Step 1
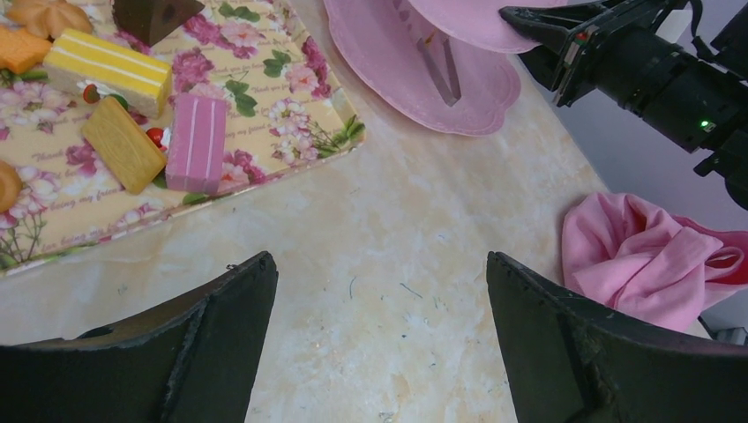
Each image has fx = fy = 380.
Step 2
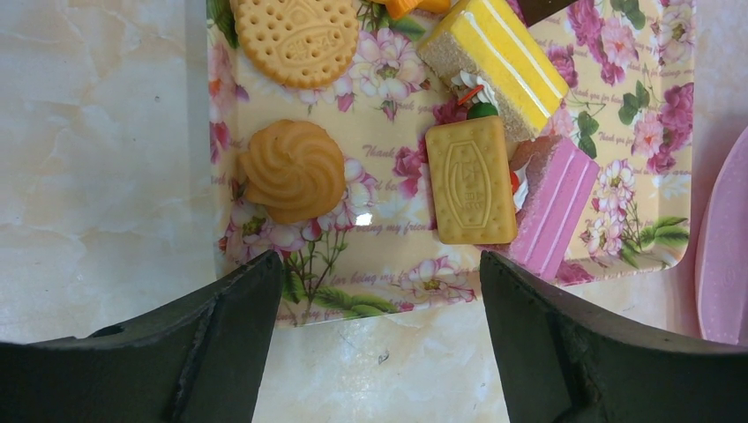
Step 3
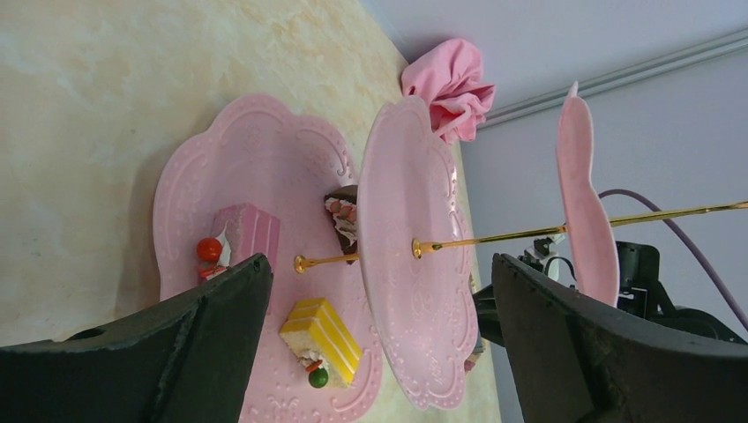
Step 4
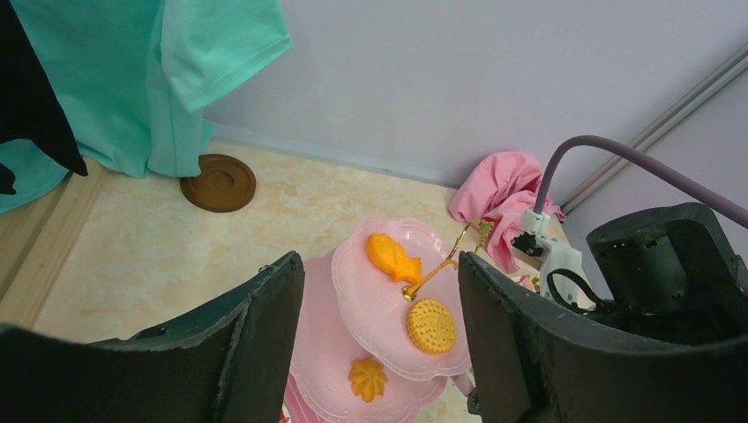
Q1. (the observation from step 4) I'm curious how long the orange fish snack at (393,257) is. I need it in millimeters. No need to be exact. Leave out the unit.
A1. 61

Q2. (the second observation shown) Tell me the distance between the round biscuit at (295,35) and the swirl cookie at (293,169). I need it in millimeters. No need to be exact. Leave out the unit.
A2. 52

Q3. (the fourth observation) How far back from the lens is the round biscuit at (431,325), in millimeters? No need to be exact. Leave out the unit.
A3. 327

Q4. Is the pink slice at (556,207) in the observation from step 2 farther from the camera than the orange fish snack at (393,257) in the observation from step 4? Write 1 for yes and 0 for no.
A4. 0

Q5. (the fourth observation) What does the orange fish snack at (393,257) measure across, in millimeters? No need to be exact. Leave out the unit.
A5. 30

